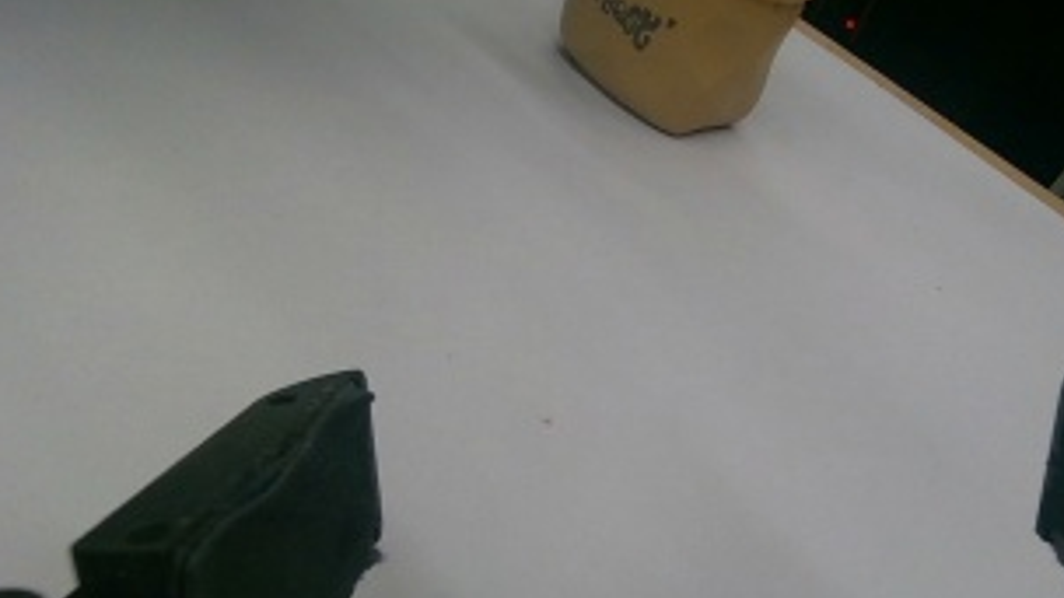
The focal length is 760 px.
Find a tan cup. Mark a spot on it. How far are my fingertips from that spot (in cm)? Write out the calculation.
Where the fingertips would meet: at (706, 397), depth ≈ 11.2 cm
Tan cup: at (687, 1), depth ≈ 26.0 cm
Forward = object depth - fingertip depth = 26.0 - 11.2 = 14.8 cm
Right of the fingertips ≈ 0.6 cm
Down from the fingertips ≈ -12.7 cm
Total distance = √(forward² + right² + down²) = √(14.8² + 0.6² + (-12.7)²) = 19.5 cm
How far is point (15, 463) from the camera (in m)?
0.121
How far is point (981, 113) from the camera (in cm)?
162.7
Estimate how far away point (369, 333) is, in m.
0.168
